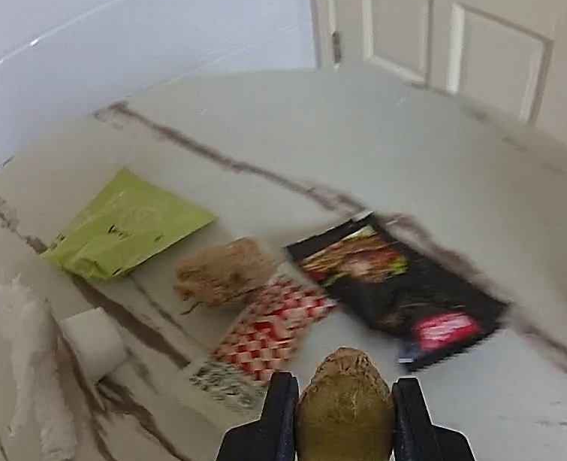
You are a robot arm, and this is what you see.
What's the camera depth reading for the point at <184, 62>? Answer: The depth is 1.267 metres.
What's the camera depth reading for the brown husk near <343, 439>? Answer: The depth is 0.105 metres.
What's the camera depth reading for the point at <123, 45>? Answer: The depth is 1.132 metres.
